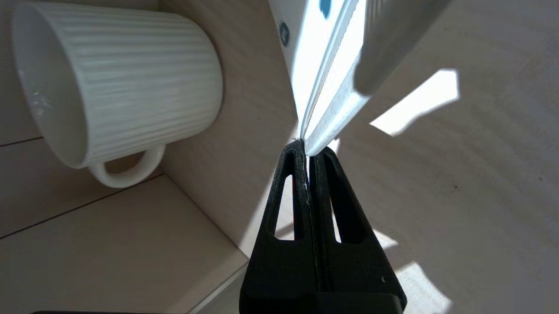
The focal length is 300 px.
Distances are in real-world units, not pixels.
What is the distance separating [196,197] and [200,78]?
0.13 meters

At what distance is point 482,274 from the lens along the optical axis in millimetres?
148

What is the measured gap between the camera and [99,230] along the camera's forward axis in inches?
9.39

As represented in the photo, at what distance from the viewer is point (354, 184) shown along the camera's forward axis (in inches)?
6.78

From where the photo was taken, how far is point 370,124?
0.515ft

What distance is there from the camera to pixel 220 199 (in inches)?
10.35

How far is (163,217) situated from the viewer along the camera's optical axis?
26.7 centimetres

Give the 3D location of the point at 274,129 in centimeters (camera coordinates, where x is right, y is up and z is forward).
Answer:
(-0.3, 1.9, 20.0)

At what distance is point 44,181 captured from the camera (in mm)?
234

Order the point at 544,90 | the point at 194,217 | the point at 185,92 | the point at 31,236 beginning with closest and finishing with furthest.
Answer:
the point at 544,90, the point at 185,92, the point at 31,236, the point at 194,217

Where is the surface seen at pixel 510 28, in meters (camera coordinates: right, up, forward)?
(0.091, 0.051, 0.116)

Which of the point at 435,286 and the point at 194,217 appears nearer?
the point at 435,286

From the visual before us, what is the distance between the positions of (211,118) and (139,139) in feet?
0.19

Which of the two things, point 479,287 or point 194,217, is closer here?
point 479,287

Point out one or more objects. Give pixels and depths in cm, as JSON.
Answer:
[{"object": "white mug", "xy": [117, 83], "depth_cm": 15.4}]

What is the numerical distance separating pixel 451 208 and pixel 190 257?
0.20 meters

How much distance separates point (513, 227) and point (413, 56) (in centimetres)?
9.1

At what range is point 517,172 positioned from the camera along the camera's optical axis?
12.7 centimetres
